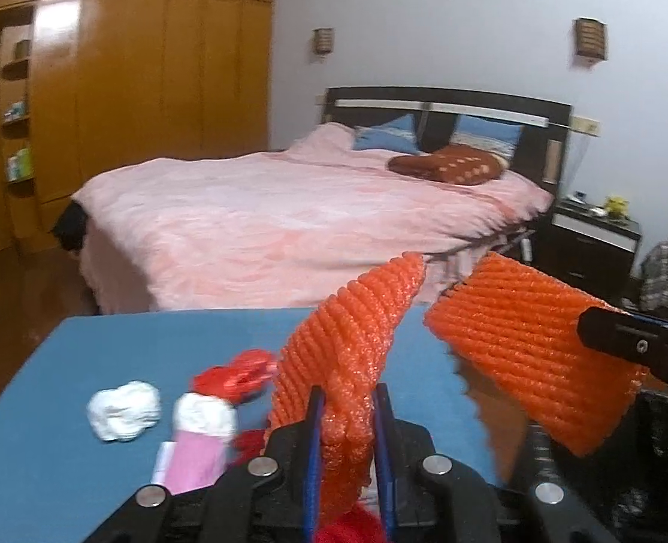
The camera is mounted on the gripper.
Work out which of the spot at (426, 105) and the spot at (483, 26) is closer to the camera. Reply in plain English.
The spot at (483, 26) is closest.
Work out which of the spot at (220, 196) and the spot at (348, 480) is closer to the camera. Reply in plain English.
The spot at (348, 480) is closest.
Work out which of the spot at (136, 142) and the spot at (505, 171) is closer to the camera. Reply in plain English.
The spot at (505, 171) is closest.
